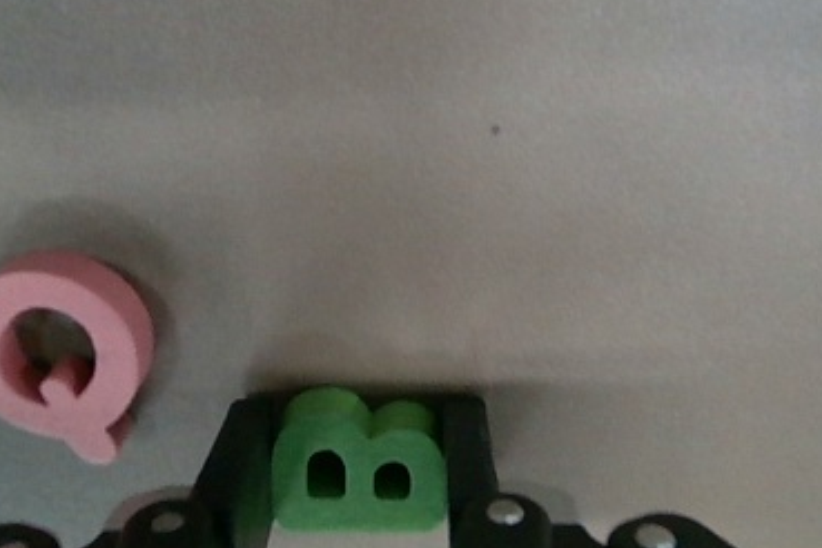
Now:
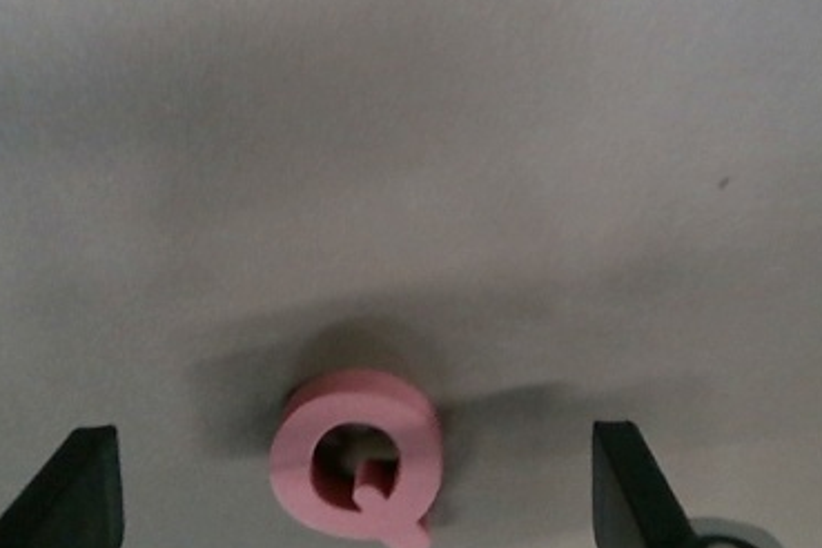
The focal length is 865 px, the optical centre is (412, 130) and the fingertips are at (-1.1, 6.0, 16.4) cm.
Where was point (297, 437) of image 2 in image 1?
out of view
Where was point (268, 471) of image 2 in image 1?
out of view
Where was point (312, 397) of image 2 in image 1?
[11, 271]
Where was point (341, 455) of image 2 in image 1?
[40, 344]
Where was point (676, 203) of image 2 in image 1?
[439, 141]
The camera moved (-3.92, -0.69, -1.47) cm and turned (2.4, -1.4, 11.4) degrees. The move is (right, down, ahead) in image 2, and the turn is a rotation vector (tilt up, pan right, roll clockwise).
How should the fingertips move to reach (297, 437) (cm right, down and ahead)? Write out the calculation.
In image 1: out of view, so can't triangulate
Depth by eye ≈ 16.0 cm
Right of the camera = (x - centre x) · depth / focal length = (297 - 412) · 16.0 / 865 = -2.1 cm
Down from the camera = (y - centre y) · depth / focal length = (437 - 130) · 16.0 / 865 = 5.7 cm
From the fingertips = (right, down, depth) - fingertips = (-2.1, 5.7, 16.0) - (-1.1, 6.0, 16.4) = (-1.0, -0.3, -0.4) cm
Between the fingers? yes
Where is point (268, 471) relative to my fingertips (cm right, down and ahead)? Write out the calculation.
In image 1: out of view, so can't triangulate
Depth by eye ≈ 16.2 cm
Right of the camera = (x - centre x) · depth / focal length = (268 - 412) · 16.2 / 865 = -2.7 cm
Down from the camera = (y - centre y) · depth / focal length = (471 - 130) · 16.2 / 865 = 6.4 cm
From the fingertips = (right, down, depth) - fingertips = (-2.7, 6.4, 16.2) - (-1.1, 6.0, 16.4) = (-1.6, 0.4, -0.2) cm
Between the fingers? yes
